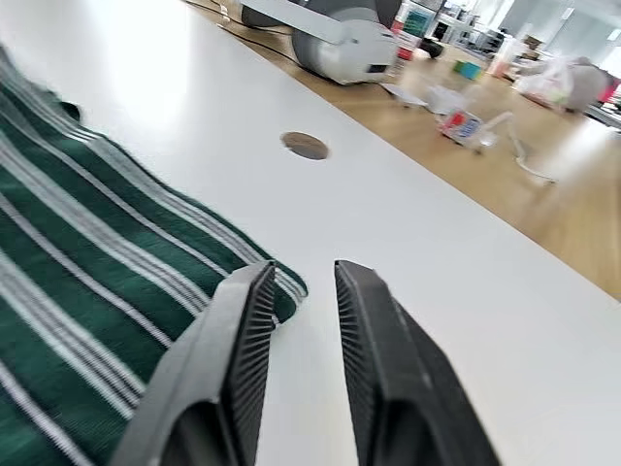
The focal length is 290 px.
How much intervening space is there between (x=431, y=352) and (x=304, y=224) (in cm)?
15.2

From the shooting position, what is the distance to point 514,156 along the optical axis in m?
0.49

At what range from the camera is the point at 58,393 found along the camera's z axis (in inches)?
4.00

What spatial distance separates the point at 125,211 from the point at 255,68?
1.064ft

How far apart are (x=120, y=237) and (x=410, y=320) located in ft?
0.48

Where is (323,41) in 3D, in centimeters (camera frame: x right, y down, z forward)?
(2.0, -28.9, 40.9)

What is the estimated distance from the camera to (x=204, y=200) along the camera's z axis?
0.626 feet

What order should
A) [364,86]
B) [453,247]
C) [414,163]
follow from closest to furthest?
[453,247], [414,163], [364,86]

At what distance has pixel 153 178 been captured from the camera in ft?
0.60

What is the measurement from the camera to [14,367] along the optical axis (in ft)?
0.33

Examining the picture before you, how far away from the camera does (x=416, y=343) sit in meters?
0.06

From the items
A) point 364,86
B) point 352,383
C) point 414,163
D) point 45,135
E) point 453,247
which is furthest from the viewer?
point 364,86

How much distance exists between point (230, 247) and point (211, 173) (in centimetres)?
7.8

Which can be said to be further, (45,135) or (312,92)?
(312,92)

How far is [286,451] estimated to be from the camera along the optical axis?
0.11 metres

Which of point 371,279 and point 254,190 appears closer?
point 371,279

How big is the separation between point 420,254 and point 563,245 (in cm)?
20.9

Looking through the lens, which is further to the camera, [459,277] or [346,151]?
[346,151]

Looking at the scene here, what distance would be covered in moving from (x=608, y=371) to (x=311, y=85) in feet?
1.44

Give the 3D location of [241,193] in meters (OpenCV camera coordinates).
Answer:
(-0.048, -0.039, 0.207)

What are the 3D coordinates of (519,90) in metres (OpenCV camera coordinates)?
(0.729, -0.550, 1.015)

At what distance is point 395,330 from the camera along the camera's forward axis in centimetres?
6.5

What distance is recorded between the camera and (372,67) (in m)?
0.44
